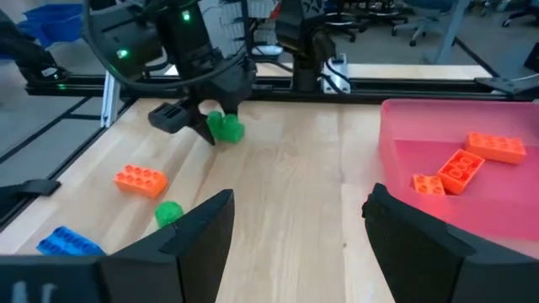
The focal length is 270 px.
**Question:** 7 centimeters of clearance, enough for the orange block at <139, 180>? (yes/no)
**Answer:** Yes

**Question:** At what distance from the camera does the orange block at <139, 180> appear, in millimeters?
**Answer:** About 358 millimeters

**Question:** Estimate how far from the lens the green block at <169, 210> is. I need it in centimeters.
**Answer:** About 29.5 centimeters

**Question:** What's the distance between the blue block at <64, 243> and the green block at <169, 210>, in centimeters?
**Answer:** About 11.7 centimeters

